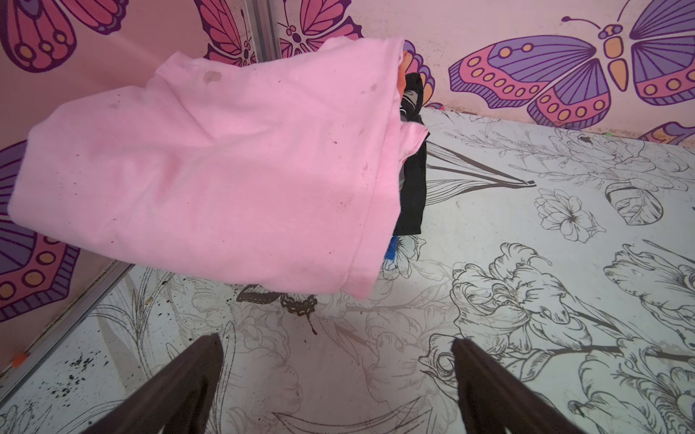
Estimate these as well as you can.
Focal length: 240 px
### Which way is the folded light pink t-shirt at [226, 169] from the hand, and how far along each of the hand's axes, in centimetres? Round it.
left by 7 cm, up by 4 cm and forward by 10 cm

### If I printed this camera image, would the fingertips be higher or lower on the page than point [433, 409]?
higher

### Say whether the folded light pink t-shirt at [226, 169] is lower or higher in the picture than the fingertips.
higher

